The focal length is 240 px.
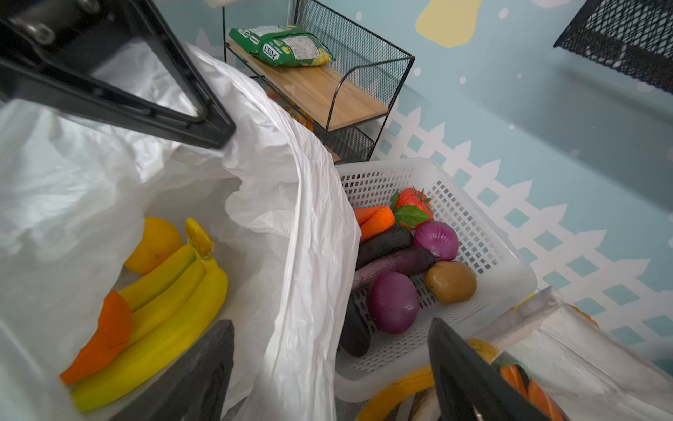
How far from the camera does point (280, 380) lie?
9.2 cm

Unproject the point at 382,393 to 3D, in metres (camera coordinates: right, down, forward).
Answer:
(0.041, 0.143, 0.187)

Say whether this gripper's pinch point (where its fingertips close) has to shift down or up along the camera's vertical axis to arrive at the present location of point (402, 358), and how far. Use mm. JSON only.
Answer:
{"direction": "down", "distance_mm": 92}

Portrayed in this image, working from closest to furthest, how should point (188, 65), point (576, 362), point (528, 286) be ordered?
1. point (188, 65)
2. point (576, 362)
3. point (528, 286)

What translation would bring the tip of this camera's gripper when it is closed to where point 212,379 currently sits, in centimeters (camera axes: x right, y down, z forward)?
(-4.0, 0.7, -1.3)

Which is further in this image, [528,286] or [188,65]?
[528,286]

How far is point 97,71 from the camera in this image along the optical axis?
10.0 centimetres

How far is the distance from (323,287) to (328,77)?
420 mm

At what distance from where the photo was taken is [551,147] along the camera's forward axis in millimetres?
384

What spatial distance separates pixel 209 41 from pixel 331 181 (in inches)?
21.98

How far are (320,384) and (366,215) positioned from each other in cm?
34.1

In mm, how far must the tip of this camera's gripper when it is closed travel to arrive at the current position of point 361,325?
222

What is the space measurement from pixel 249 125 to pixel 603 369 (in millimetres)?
264

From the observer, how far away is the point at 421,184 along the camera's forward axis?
1.563ft

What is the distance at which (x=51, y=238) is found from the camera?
3.65 inches

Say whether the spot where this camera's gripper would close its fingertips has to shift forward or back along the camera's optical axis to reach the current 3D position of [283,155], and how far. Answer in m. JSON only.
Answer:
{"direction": "forward", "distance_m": 0.047}

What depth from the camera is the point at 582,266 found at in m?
0.413

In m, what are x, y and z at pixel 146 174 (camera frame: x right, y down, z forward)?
(-0.083, -0.011, 0.106)

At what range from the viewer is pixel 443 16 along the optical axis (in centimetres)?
41.9

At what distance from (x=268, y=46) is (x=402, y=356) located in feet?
1.513

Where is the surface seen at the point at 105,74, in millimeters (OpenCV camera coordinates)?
(-97, -51, 101)

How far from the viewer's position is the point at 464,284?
1.184ft

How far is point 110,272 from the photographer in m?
0.123

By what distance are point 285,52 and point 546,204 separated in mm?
517

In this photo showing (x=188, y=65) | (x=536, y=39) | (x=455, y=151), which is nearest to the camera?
(x=188, y=65)

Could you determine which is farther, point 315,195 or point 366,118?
point 366,118
